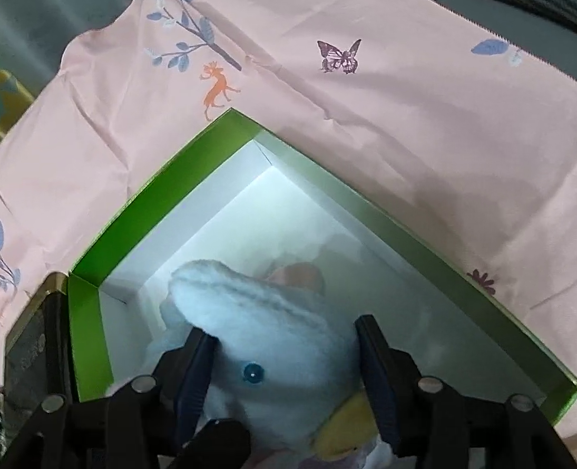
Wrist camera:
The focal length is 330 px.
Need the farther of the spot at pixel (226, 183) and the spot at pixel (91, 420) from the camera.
the spot at pixel (226, 183)
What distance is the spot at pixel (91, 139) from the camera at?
~42.1 centimetres
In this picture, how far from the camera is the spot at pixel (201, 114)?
~39.2 centimetres
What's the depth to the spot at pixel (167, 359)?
~8.6 centimetres
